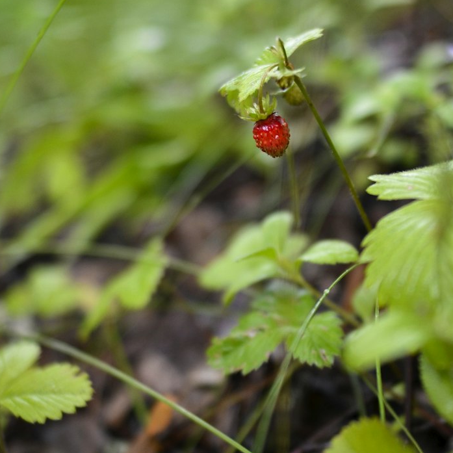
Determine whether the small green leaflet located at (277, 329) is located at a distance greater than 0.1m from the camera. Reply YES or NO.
YES.
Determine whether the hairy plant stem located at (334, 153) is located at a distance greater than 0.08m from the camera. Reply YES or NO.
YES.
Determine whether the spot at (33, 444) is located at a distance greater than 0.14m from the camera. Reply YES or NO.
YES.
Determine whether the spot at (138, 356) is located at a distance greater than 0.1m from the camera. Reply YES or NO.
YES.
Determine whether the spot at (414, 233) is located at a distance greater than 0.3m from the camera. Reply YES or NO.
NO.
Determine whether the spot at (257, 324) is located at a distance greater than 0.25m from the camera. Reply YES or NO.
NO.
